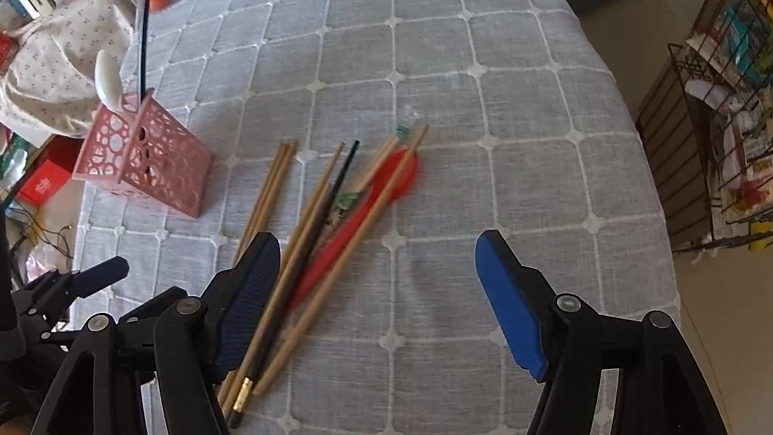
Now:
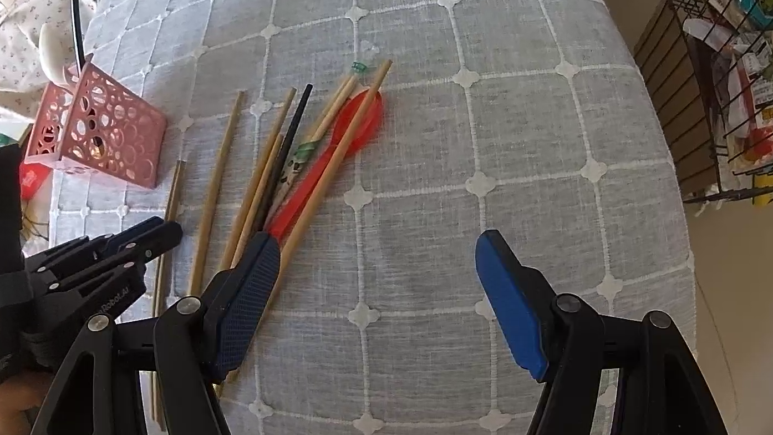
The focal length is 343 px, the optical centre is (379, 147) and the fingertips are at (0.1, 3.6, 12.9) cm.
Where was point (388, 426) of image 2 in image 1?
out of view
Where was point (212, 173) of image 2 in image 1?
[258, 210]
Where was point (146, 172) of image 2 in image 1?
[191, 202]
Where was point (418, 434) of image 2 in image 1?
out of view
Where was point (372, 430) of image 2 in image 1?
out of view
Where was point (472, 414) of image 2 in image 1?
[483, 428]
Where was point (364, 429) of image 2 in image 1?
out of view
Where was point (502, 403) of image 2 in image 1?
[509, 419]
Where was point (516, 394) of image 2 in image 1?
[522, 411]
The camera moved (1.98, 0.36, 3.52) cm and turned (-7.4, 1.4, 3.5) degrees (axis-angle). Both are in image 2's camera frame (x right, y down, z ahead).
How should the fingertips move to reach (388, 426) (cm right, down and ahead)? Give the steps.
Match in image 1: out of view, so can't triangulate
Depth ≈ 14.7 cm
Right of the camera ≈ 0.5 cm
Down from the camera ≈ 15.9 cm
Offset = (right, down, depth) - fingertips = (0.5, 15.9, 14.7) - (0.1, 3.6, 12.9) = (0.4, 12.3, 1.8) cm
Between the fingers? no
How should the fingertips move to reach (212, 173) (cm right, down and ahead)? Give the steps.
Match in image 1: (258, 210)
Lens distortion: too large to triangulate
Depth ≈ 22.1 cm
Right of the camera ≈ -11.8 cm
Down from the camera ≈ 1.8 cm
Offset = (right, down, depth) - fingertips = (-11.8, 1.8, 22.1) - (0.1, 3.6, 12.9) = (-11.9, -1.8, 9.2) cm
Between the fingers? no
